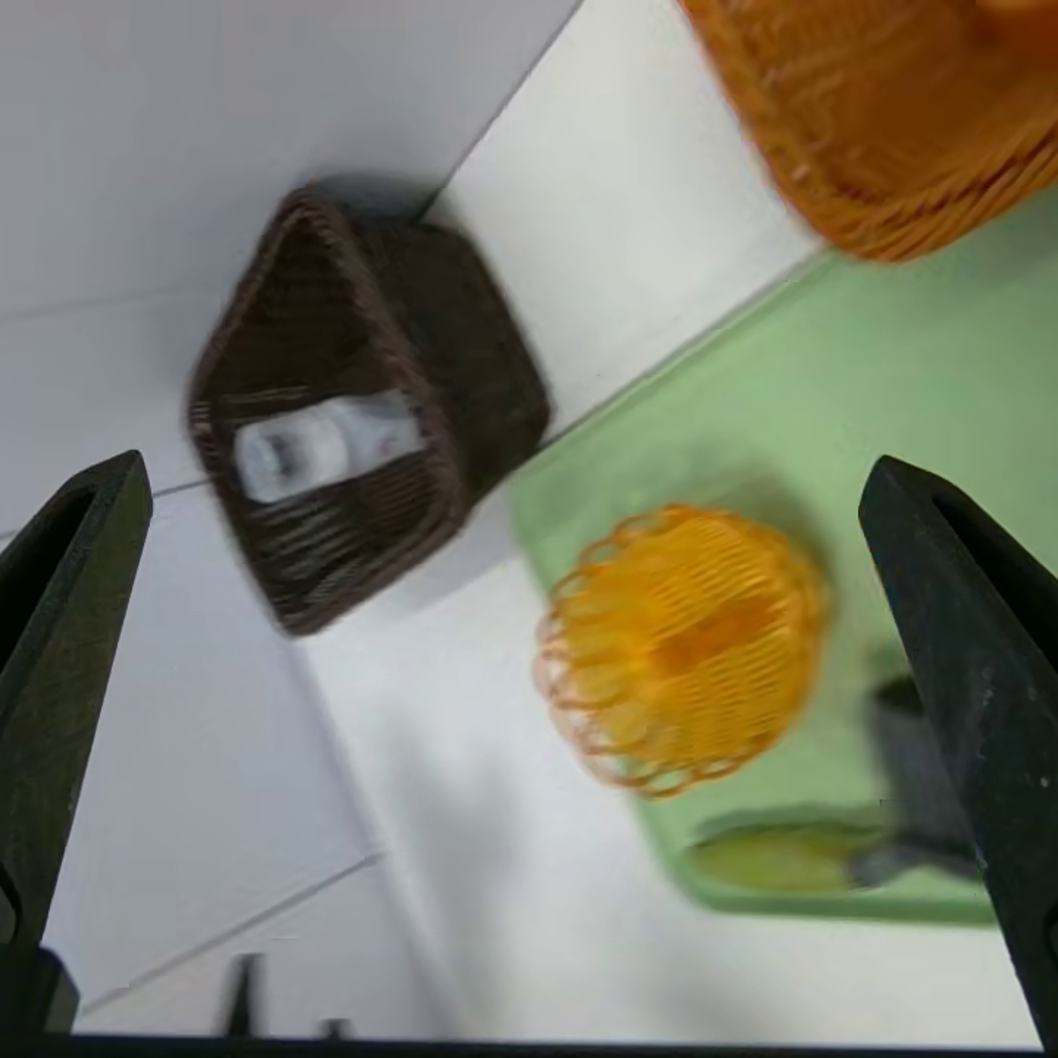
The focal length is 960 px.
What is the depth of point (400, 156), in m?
0.504
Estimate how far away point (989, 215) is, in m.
0.239
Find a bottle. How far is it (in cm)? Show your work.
Pixel: (329, 443)
Edge pixels: (314, 405), (338, 481)
Size in the image = sqrt((338 - 314)^2 + (481 - 405)^2) = 80 px
True size: about 3.9 cm
Depth = focal length * true size / size in the image = 960 * 3.9 / 80 = 46.8 cm
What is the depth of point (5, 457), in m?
0.673
